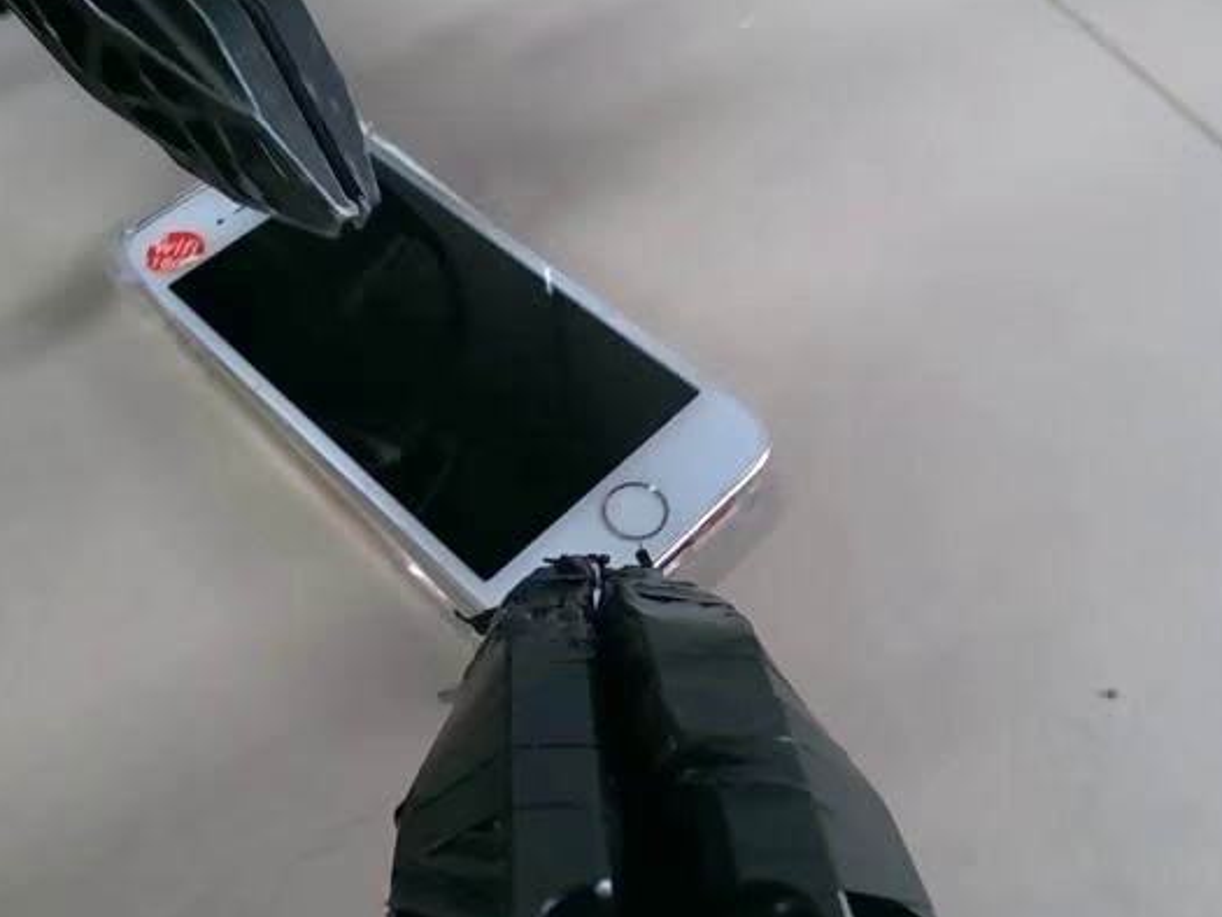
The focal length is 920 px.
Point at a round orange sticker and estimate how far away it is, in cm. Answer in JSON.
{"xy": [173, 252], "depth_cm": 16.6}
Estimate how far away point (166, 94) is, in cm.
12.5
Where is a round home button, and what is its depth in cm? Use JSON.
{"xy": [634, 508], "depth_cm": 14.1}
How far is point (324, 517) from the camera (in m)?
0.155
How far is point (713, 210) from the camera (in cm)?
18.5
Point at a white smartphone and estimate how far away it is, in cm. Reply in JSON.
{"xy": [608, 424], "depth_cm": 14.8}
